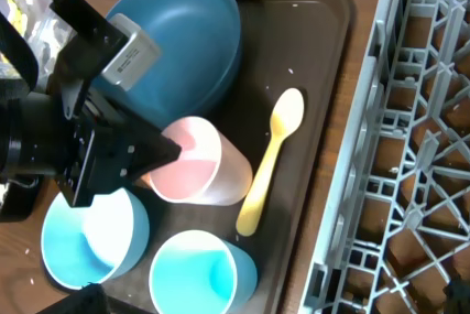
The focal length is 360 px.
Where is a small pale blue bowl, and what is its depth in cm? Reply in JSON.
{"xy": [95, 235], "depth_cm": 42.0}
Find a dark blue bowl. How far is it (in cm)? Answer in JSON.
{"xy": [186, 14], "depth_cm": 45.3}
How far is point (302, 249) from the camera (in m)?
0.35
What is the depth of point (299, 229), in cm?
35.1
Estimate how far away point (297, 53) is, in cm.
39.9
